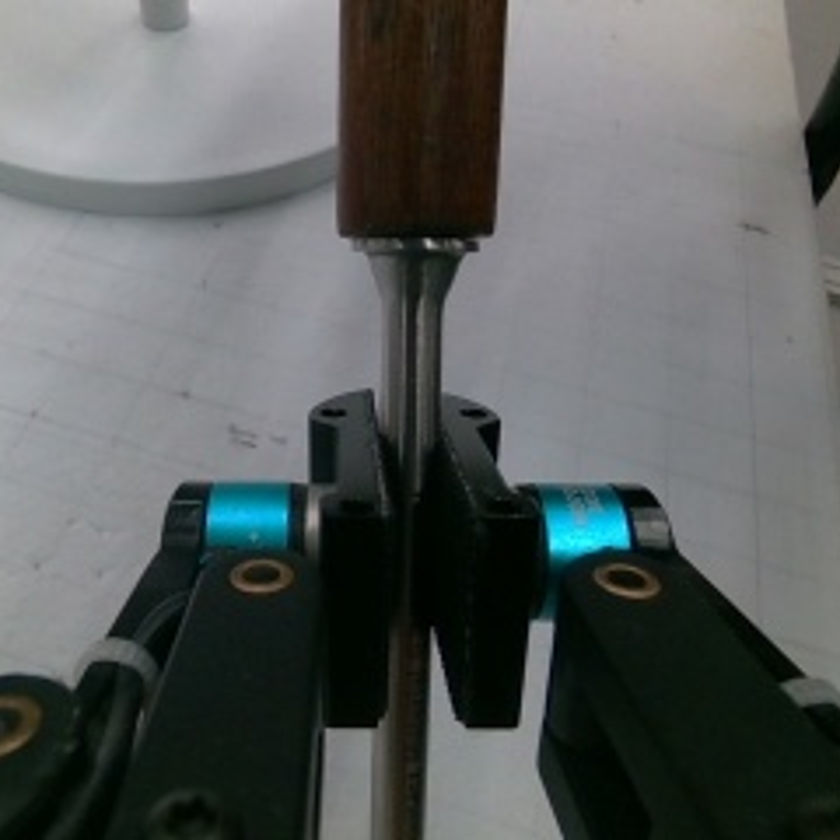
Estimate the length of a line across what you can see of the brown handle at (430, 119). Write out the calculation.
Actual span ≈ 1.9 cm
Edges: (341, 119), (498, 119)
Apparent span = 498 - 341 = 157 px
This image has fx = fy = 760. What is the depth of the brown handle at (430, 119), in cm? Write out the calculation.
Depth = focal length × actual span / apparent span = 760 × 1.9 / 157 = 9.2 cm
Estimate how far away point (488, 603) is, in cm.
7.8
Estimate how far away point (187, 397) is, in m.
0.210
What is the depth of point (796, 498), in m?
0.203
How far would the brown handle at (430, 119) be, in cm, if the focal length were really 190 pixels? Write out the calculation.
Depth = focal length × actual span / apparent span = 190 × 1.9 / 157 = 2.3 cm
